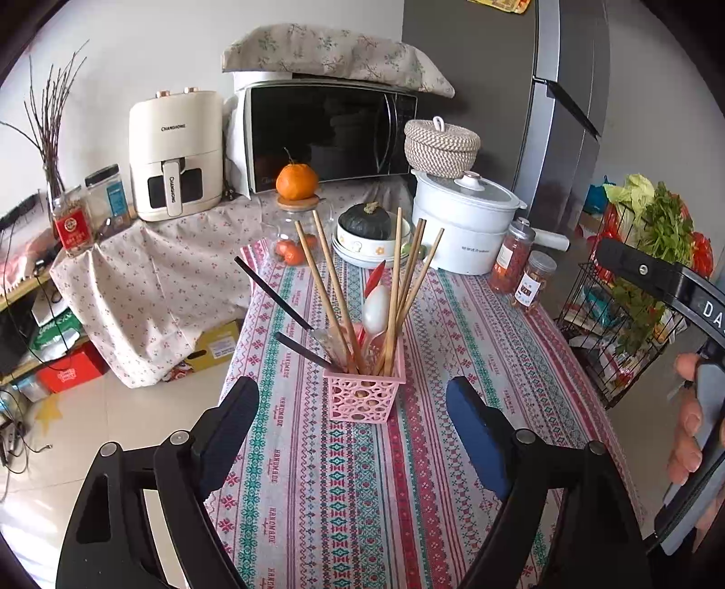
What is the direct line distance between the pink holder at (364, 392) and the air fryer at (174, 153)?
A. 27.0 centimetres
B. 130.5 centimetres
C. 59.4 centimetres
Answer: C
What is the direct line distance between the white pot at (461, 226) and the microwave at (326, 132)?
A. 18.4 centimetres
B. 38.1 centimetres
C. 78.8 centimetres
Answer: B
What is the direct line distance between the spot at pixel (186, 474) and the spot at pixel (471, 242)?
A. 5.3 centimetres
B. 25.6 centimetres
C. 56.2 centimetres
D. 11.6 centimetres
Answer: C
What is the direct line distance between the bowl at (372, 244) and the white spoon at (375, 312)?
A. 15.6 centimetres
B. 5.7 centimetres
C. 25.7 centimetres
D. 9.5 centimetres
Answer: C
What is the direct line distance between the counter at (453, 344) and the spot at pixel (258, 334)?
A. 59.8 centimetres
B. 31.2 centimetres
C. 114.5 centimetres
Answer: B
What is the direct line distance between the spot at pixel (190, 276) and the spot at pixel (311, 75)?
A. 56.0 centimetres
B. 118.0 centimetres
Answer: A
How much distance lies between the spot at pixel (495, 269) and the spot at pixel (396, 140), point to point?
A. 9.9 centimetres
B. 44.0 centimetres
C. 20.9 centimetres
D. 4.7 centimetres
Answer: B
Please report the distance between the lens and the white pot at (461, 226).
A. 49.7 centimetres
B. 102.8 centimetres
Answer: A
